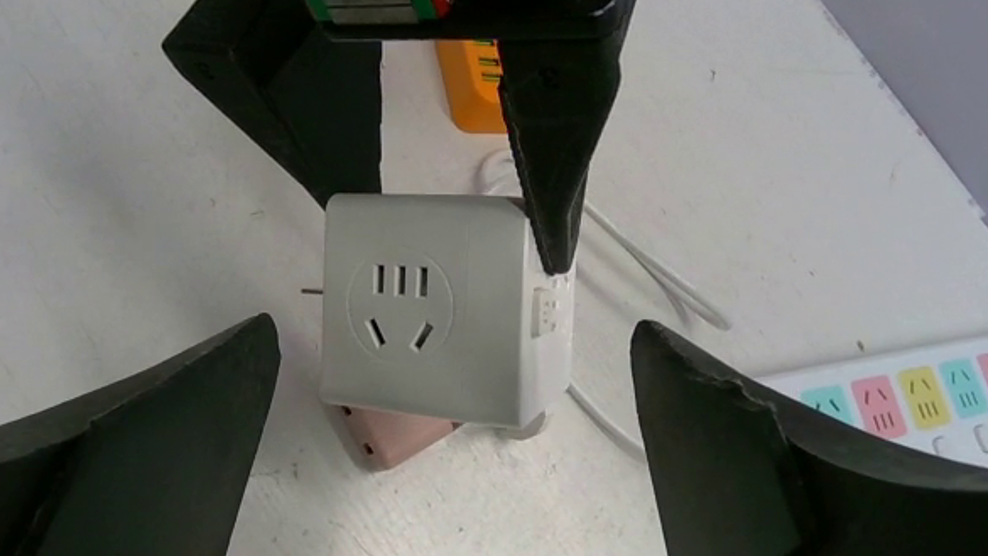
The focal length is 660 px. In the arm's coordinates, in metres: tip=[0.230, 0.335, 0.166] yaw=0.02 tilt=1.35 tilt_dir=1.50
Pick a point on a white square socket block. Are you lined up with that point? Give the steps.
White square socket block: pixel (448, 323)
Where the gripper would land if lowered vertically: (419, 363)
Error right in the image ≈ 0.004 m
Error up in the image ≈ 0.009 m
Image right, in the arm's axes = (cos(yaw), sin(yaw)) = (cos(0.02), sin(0.02)) = (1.000, 0.020)
Image up, in the arm's axes = (-sin(yaw), cos(yaw)) = (-0.020, 1.000)
Move = error right × image right + error up × image up = 0.004 × (1.000, 0.020) + 0.009 × (-0.020, 1.000) = (0.004, 0.009) m
New position = tip + move = (0.230, 0.335) + (0.004, 0.009) = (0.234, 0.344) m
Distance to move = √(0.004² + 0.009²) = 0.010 m
Lined up (within 0.02 m)? 0.010 < 0.02, so yes
